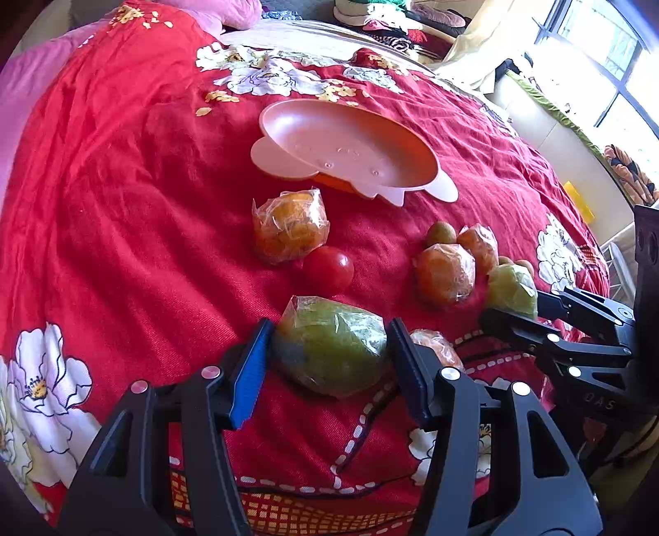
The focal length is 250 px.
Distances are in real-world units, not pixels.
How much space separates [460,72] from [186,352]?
6.320 feet

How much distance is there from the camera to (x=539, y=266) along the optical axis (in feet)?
0.631

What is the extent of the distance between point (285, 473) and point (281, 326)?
68mm

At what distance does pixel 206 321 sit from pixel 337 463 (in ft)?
0.293

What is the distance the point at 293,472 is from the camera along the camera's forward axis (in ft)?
0.267

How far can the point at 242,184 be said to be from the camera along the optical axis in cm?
15.8

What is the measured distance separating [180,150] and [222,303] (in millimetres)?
138

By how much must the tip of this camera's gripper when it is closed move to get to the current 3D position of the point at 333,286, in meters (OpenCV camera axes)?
(0.003, -0.023, 0.003)

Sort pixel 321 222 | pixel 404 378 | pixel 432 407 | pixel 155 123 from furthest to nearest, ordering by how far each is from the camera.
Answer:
pixel 155 123
pixel 321 222
pixel 404 378
pixel 432 407

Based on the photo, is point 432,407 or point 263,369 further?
point 263,369

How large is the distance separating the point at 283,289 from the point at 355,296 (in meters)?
0.041

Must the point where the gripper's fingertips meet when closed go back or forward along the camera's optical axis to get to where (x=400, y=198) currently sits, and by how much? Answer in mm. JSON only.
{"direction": "forward", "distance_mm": 22}

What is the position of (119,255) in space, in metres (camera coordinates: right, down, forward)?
(-0.121, -0.005, 0.109)

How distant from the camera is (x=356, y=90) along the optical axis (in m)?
0.274

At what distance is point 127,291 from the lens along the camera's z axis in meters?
0.101

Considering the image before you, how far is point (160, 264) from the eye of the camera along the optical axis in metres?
0.115

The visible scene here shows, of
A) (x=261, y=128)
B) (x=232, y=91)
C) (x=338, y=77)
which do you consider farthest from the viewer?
(x=338, y=77)

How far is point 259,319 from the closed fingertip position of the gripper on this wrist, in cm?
3.7

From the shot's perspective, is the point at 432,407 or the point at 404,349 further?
the point at 404,349

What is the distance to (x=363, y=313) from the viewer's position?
0.112m

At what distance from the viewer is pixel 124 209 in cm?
12.9

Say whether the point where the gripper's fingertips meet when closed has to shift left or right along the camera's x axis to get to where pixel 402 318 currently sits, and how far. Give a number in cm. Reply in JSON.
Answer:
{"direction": "right", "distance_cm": 4.4}

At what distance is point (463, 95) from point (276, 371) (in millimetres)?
703

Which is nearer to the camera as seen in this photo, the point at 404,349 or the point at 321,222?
the point at 404,349

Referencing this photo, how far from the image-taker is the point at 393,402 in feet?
0.370

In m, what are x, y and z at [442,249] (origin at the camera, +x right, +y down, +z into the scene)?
(0.070, -0.009, 0.145)

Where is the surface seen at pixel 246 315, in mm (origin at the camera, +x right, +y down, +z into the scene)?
(-39, 24, 115)
